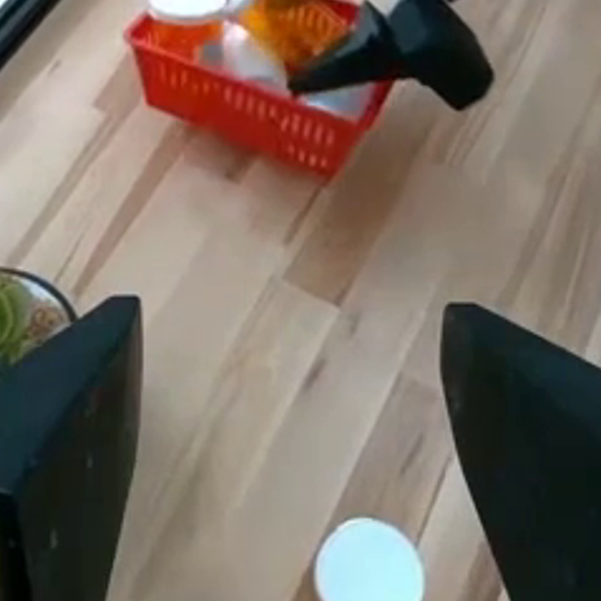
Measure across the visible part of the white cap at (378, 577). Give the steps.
Real span ≈ 4.5 cm
Edges: (315, 577), (423, 577)
Apparent span = 423 − 315 = 108 px
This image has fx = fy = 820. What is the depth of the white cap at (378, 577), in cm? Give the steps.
Depth = focal length × real span / apparent span = 820 × 4.5 / 108 = 34.2 cm
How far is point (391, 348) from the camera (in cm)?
45.6
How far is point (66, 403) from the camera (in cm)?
7.5
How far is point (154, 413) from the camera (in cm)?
43.8
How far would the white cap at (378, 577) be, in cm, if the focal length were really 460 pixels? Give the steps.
Depth = focal length × real span / apparent span = 460 × 4.5 / 108 = 19.2 cm
